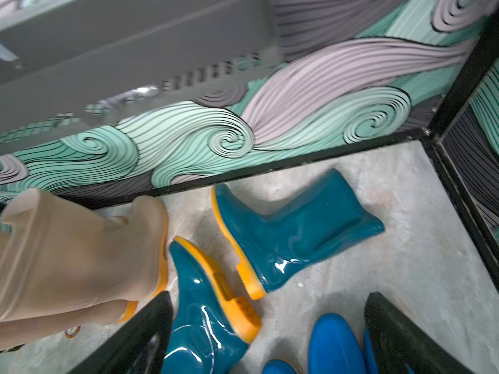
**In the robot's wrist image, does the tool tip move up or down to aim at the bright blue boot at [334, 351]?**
Down.

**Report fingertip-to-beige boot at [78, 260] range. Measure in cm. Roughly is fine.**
Roughly 35 centimetres.

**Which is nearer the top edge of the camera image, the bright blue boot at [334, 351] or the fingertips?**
The fingertips.

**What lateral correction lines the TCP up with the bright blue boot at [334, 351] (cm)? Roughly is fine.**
Right by 10 centimetres.

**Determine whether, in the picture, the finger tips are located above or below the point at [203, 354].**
Above.

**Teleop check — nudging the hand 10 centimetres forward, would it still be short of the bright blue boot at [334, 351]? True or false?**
True.

